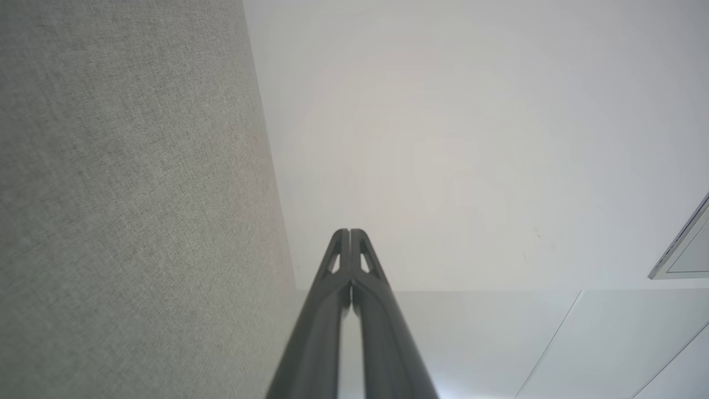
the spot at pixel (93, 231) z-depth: 13.4 cm
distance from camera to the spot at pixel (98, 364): 13.5 cm
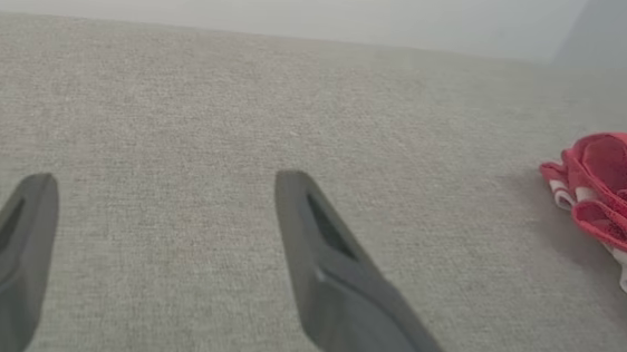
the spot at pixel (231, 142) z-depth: 30.1 cm
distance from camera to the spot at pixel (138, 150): 27.5 cm
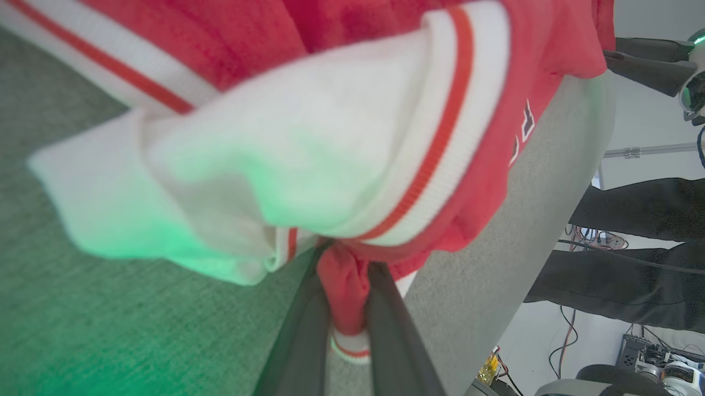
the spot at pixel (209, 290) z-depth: 7.4 cm
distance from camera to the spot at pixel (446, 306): 14.0 cm
